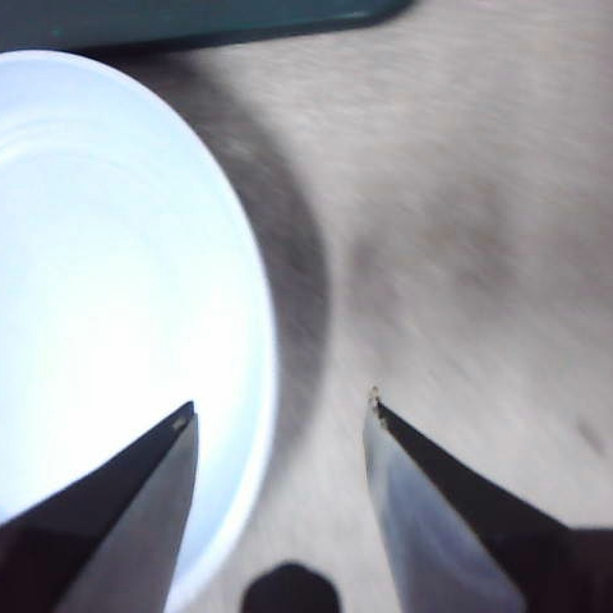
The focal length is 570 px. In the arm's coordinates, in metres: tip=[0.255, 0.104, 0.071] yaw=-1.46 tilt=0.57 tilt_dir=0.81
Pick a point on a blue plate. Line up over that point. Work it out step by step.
Blue plate: pixel (56, 281)
Spot straight below the gripper: (357, 410)
Offset right in the image: about -0.115 m
Offset up in the image: about 0.042 m
Image right, in the arm's axes = (cos(yaw), sin(yaw)) = (cos(-1.46), sin(-1.46)) = (0.111, -0.994)
Image up, in the arm's axes = (-sin(yaw), cos(yaw)) = (0.994, 0.111)
Move = offset right * image right + offset up * image up = -0.115 * (0.111, -0.994) + 0.042 * (0.994, 0.111) = (0.029, 0.119) m
New position = tip + move = (0.255, 0.104) + (0.029, 0.119) = (0.284, 0.223) m
Length of the move = sqrt(0.029^2 + 0.119^2) = 0.122 m
Lined up already (within 0.02 m)? 0.122 >= 0.02, so no
